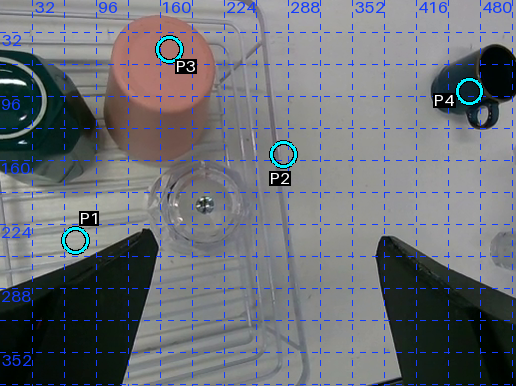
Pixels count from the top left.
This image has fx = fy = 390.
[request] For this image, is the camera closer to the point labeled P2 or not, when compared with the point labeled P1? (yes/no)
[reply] No.
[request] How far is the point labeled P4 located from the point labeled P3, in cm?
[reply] It's about 33 centimeters.
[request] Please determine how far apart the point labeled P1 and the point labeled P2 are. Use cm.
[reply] I'd say 22 centimeters.
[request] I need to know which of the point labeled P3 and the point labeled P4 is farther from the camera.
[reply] Farther: the point labeled P4
